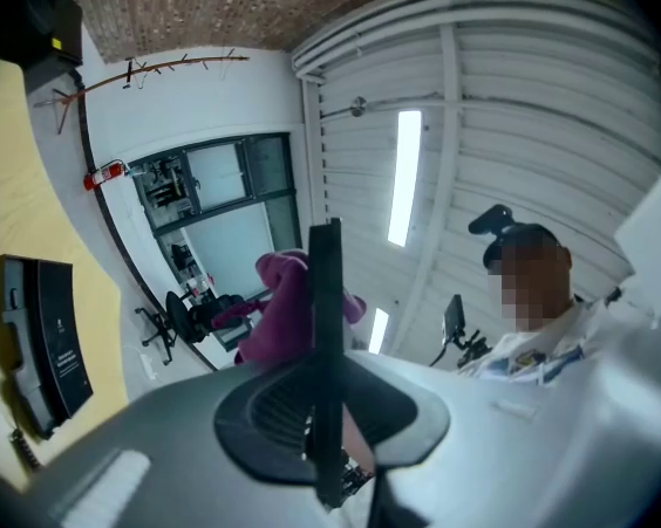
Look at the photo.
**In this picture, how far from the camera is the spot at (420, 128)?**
That's 1.03m.

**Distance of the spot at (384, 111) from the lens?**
That's 1.45m.

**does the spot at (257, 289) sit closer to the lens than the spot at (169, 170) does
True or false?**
False

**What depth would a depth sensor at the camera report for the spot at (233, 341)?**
I'd estimate 3.09m.

